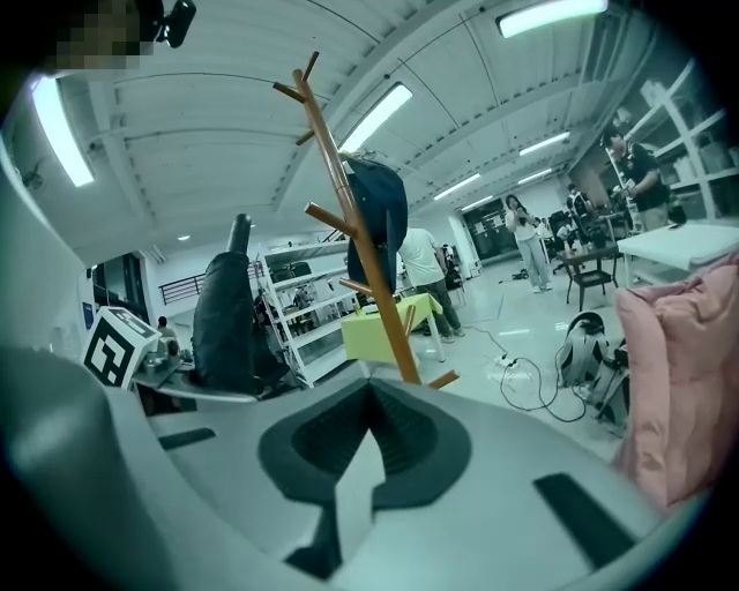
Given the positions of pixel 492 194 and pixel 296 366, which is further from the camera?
pixel 492 194

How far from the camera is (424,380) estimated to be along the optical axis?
1.487 m

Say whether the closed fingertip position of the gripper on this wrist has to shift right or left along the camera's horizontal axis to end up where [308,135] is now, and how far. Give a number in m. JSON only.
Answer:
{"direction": "left", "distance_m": 0.134}

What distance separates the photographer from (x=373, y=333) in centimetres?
142.9

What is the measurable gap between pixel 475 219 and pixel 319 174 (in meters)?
4.649

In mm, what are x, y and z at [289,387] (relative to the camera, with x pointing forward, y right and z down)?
(2191, -1153, 1357)

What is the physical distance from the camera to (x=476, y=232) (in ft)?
15.483

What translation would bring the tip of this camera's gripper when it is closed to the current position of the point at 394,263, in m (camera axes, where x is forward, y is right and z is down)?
(0.175, 0.047, -0.101)

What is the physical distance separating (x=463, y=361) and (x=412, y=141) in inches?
120.17

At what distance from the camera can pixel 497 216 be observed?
14.056ft

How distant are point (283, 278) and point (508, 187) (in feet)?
20.646

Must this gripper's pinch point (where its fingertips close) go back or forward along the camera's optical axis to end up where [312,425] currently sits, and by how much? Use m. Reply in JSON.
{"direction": "back", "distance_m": 0.050}

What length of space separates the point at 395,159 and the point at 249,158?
77.15 inches

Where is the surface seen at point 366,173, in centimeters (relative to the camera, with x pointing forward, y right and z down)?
(26.9, -0.6, -20.7)

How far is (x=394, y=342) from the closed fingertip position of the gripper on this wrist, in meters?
0.196

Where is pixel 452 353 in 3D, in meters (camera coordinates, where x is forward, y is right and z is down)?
(1.730, 0.890, 0.663)

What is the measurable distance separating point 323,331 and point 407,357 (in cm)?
209.2

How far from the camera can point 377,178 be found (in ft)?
0.874

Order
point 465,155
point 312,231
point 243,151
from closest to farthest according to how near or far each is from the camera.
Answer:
point 243,151 → point 465,155 → point 312,231

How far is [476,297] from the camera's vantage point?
323.3 centimetres

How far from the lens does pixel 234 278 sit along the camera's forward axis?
165mm

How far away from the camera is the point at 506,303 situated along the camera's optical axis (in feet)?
7.661

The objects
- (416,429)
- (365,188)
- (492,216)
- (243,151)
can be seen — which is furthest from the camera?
(492,216)

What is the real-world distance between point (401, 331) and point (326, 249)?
8.763ft

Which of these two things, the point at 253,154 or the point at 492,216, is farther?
the point at 492,216

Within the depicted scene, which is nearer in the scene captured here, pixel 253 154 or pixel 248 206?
pixel 253 154

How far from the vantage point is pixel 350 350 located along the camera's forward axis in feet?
5.812
